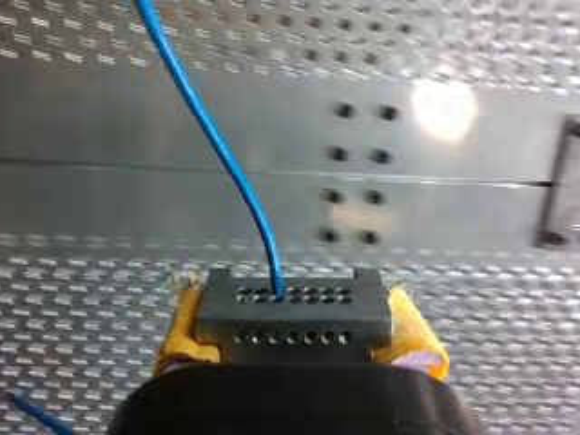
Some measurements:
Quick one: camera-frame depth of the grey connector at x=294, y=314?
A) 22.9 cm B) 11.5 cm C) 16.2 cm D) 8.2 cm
B

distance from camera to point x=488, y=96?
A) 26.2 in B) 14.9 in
B

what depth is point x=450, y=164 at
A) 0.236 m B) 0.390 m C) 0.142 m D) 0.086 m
B

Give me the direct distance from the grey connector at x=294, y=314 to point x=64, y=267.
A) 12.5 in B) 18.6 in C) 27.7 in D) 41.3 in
A

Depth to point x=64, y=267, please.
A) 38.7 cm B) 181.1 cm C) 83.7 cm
A

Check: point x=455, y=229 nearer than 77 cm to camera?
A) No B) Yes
B

